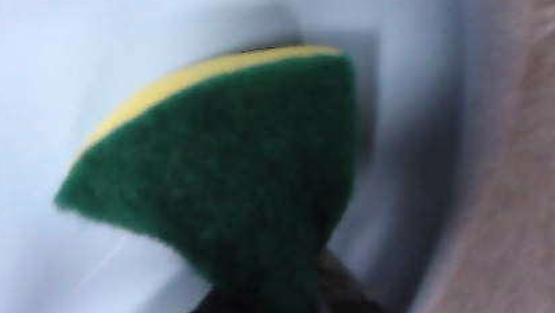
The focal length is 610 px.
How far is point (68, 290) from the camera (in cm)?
14.5
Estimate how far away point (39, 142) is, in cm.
14.3
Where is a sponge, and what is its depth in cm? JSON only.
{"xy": [225, 162], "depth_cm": 11.3}
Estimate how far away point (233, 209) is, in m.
0.109
